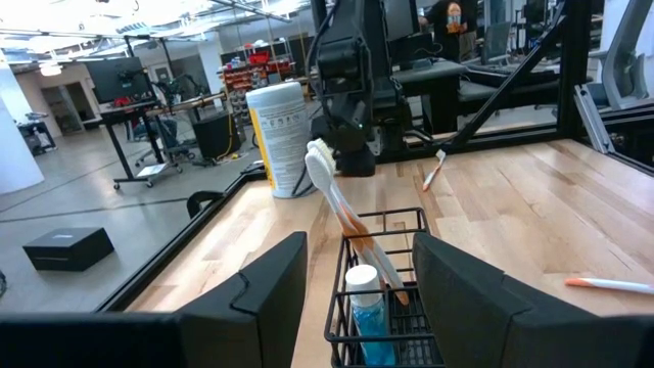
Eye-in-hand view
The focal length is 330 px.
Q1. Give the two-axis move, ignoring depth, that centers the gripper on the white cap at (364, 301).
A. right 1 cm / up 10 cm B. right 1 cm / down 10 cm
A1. B.

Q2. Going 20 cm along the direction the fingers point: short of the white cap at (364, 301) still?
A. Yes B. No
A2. B.

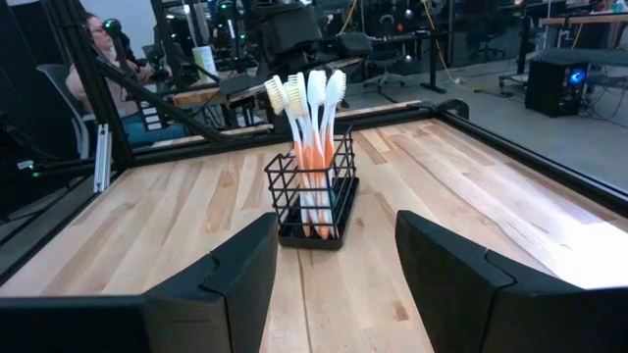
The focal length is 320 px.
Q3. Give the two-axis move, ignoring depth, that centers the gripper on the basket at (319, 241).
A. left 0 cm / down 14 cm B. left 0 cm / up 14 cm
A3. A.

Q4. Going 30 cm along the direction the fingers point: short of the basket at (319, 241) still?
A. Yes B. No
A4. B.

